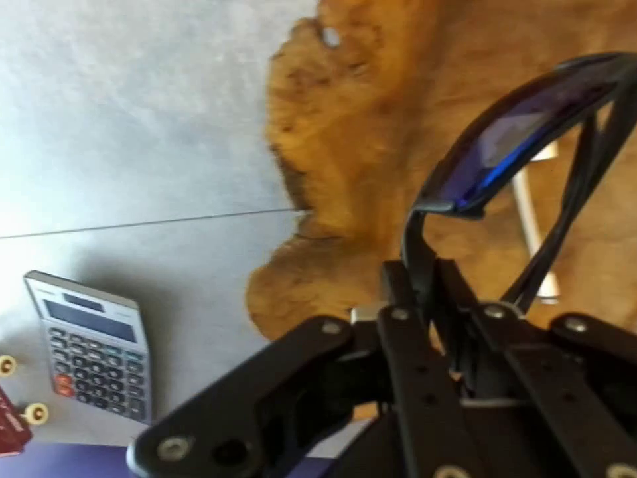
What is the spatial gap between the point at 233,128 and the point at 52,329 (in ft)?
0.81

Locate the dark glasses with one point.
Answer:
[507, 133]

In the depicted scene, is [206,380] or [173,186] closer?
[173,186]

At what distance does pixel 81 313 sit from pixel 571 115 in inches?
15.21

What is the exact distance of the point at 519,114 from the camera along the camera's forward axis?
13.4 cm

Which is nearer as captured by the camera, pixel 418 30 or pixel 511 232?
pixel 418 30

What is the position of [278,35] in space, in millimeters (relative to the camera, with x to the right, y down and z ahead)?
(-24, -123, 296)

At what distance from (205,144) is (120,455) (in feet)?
1.10

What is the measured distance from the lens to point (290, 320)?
32.2cm

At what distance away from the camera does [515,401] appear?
0.10 meters

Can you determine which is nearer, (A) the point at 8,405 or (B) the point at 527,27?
(B) the point at 527,27

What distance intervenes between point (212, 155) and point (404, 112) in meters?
0.14

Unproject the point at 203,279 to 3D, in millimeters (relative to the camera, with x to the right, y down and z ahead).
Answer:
(-90, 31, 382)

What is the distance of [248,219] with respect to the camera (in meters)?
0.35

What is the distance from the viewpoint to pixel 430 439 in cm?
7.6

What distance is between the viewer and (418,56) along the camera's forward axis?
25.2 cm

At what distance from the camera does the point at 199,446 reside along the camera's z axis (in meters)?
0.08

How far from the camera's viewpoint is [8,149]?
1.258 feet
